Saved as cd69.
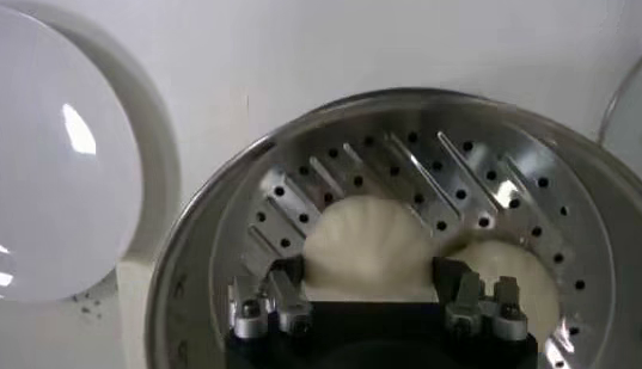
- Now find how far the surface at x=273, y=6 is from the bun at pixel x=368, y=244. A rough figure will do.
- 267 millimetres.
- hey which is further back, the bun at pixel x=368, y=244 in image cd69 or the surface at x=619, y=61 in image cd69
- The surface at x=619, y=61 in image cd69.
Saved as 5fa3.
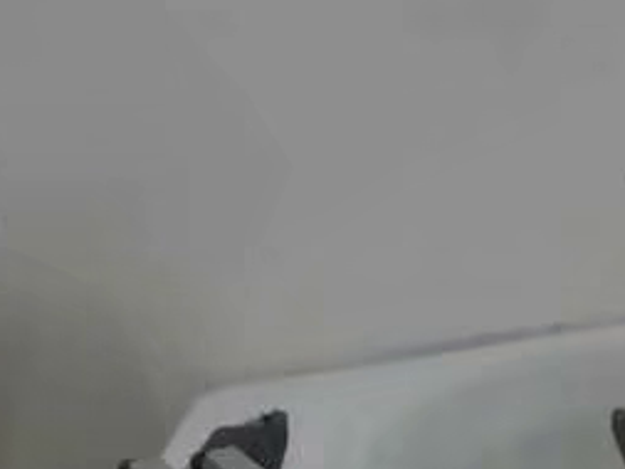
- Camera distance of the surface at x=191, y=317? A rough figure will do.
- 781 millimetres.
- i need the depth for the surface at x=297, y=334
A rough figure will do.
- 769 millimetres.
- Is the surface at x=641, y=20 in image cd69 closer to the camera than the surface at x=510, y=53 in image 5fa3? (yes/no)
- Yes.
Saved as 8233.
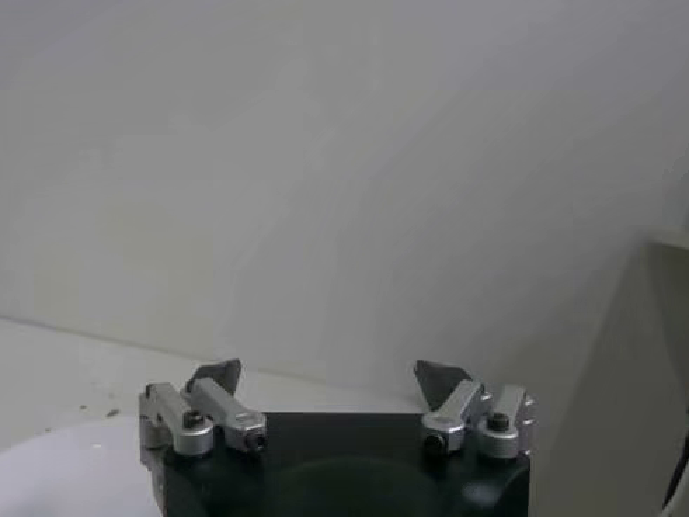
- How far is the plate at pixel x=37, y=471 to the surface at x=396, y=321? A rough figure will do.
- 407 millimetres.
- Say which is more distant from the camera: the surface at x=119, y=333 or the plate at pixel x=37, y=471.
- The surface at x=119, y=333.
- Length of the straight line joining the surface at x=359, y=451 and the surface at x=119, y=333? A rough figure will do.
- 520 millimetres.
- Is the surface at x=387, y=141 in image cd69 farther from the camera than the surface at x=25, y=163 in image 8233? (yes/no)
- No.
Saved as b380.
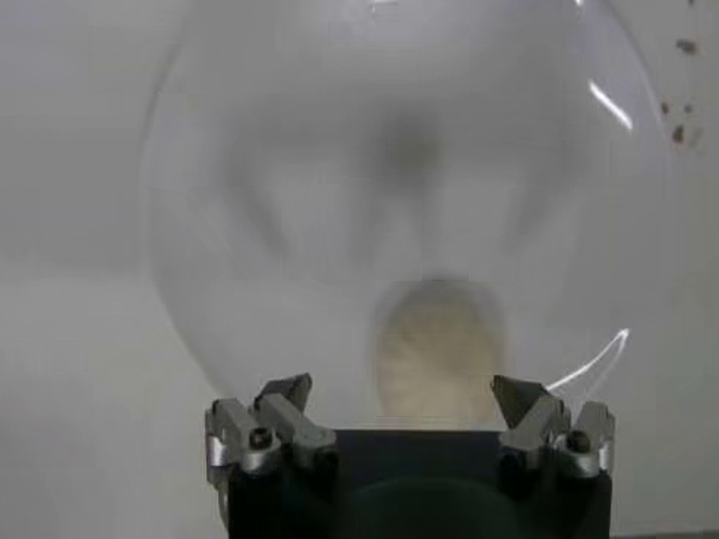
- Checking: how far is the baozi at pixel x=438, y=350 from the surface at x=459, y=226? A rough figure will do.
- 83 millimetres.
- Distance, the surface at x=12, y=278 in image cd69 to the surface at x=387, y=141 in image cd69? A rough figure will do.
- 491 millimetres.
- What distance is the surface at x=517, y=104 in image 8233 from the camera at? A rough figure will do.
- 544 millimetres.
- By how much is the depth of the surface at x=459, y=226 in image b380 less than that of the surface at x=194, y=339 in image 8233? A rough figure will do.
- 273 millimetres.
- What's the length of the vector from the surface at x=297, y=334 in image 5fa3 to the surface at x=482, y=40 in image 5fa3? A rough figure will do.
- 316 millimetres.
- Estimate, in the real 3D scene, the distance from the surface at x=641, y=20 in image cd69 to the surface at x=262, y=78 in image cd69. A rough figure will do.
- 362 millimetres.
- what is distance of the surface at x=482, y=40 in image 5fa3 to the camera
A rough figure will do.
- 680 millimetres.
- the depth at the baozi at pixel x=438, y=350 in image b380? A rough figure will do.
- 315 millimetres.
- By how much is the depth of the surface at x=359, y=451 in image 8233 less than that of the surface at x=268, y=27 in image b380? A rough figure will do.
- 130 millimetres.
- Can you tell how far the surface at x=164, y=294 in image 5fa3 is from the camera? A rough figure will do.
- 779 millimetres.
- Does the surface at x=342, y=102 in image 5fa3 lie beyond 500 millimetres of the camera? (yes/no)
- Yes.
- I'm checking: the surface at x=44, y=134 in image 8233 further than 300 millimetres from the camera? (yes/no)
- Yes.
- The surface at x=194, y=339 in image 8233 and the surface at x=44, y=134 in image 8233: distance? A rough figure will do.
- 307 millimetres.
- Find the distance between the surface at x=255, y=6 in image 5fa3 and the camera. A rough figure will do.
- 704 millimetres.
